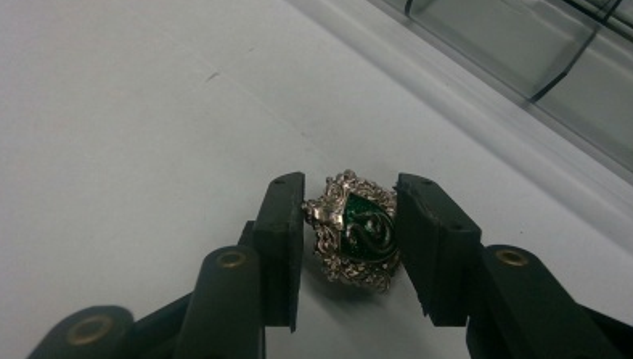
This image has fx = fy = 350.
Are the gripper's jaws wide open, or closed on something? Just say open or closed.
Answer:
Closed
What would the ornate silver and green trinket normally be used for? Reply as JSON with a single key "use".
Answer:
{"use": "decoration or jewelry"}
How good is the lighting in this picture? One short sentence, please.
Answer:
The lighting is rather dim, leaving the white surface looking greyish.
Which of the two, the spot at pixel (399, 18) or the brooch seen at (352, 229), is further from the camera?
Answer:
The spot at pixel (399, 18) is the farther one.
